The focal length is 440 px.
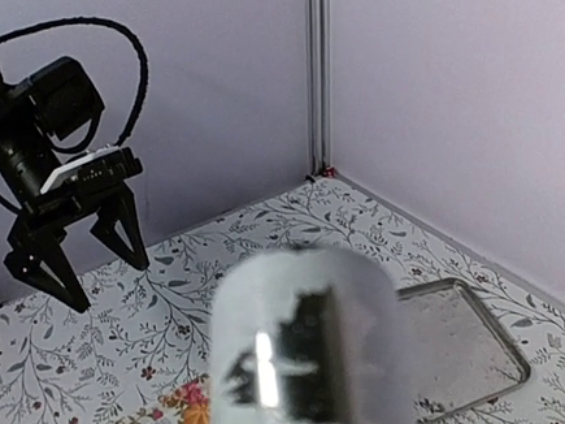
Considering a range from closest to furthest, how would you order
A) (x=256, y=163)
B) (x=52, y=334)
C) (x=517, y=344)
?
1. (x=517, y=344)
2. (x=52, y=334)
3. (x=256, y=163)

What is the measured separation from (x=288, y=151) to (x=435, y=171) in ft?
0.996

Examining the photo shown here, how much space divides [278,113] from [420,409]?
0.566m

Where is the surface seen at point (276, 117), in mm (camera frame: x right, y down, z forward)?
(-13, -172, 801)

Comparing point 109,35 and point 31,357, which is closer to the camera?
point 31,357

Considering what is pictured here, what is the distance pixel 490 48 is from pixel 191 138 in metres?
0.482

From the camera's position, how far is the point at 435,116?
0.616 meters

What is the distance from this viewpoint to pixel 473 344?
0.469m

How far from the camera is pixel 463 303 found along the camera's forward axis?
52.6 centimetres

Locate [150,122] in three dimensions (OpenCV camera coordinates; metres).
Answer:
(-0.210, -0.139, 0.669)

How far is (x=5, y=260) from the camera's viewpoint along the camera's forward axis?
0.338 m

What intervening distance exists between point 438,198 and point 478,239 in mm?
94

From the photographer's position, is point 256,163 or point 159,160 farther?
point 256,163

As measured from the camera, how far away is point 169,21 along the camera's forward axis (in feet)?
2.007

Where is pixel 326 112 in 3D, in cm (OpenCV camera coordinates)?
(8.4, -19.0, 82.9)

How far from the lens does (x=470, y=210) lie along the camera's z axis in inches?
24.32

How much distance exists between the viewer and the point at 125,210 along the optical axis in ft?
1.369

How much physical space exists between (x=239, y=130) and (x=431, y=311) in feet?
1.468

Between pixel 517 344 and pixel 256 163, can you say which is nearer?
pixel 517 344

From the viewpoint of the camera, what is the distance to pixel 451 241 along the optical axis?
2.201ft

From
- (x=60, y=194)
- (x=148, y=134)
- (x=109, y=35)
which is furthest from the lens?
(x=148, y=134)

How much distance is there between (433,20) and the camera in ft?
1.821

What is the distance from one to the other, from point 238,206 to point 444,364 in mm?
504
